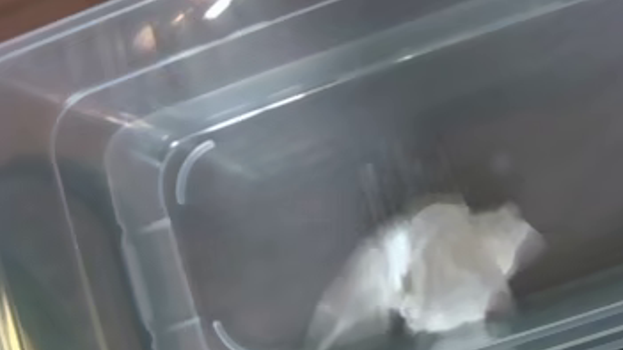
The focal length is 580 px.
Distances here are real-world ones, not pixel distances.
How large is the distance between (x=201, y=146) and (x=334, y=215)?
0.07 meters

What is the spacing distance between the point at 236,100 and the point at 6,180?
0.344ft

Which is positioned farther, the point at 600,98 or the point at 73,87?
the point at 600,98

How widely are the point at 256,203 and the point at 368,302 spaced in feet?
0.22

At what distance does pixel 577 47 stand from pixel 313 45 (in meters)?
0.11

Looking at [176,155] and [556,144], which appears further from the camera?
[176,155]

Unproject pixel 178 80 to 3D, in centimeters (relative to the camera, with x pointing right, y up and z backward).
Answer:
(-4.8, 3.5, -23.0)

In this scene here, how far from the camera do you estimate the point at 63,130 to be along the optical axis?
212 mm

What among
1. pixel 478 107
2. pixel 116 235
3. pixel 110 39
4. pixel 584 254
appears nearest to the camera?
pixel 110 39

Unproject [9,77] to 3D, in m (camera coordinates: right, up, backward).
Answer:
(-0.088, 0.028, -0.190)

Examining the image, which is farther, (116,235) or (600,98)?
(116,235)

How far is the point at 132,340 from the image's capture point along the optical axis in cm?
24.9

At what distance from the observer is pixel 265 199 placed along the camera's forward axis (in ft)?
0.86

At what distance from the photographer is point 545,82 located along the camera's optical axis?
0.24 m

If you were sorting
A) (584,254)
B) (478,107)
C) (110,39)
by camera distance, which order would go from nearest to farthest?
1. (110,39)
2. (584,254)
3. (478,107)

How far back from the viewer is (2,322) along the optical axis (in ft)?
0.57

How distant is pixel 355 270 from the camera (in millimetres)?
249

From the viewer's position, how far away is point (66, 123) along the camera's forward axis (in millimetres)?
213

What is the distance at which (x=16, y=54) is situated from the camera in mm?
186

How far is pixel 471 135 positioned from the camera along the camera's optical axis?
0.24m

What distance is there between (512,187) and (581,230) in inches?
1.35

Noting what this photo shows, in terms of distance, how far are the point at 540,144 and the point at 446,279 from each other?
71 mm

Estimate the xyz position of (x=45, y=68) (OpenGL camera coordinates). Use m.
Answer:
(-0.080, 0.032, -0.194)
